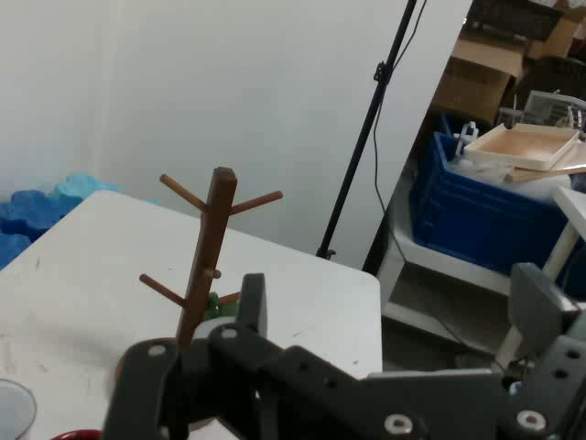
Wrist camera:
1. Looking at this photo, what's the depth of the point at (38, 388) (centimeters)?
64.8 centimeters
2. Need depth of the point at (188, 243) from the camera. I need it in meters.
1.015 meters
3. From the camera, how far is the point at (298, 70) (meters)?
1.392 meters
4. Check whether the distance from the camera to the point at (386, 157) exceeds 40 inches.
Yep
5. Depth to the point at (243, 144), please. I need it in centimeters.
148.9 centimeters
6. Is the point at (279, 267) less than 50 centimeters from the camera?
Nope
